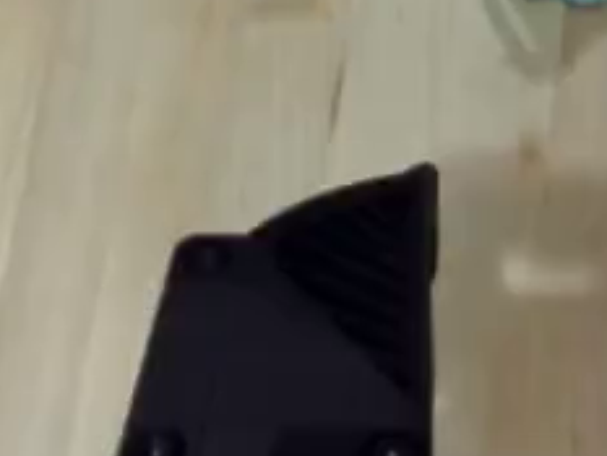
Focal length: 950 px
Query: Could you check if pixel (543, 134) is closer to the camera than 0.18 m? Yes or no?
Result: No.
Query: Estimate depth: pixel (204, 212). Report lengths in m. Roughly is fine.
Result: Close to 0.42 m.
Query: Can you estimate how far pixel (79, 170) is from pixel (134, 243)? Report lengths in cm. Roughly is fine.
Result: I get 4 cm.
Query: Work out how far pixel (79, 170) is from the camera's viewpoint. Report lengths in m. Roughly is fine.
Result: I'd say 0.44 m.
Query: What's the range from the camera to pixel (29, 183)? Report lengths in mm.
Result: Approximately 442 mm.
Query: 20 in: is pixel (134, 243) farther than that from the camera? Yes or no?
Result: No.
